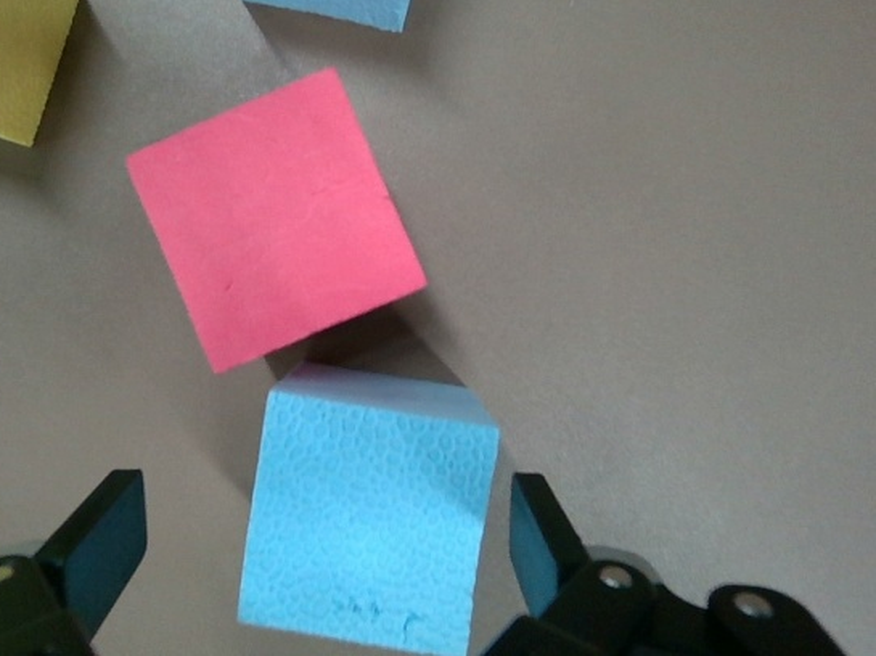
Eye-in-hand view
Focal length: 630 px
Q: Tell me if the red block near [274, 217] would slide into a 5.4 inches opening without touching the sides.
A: yes
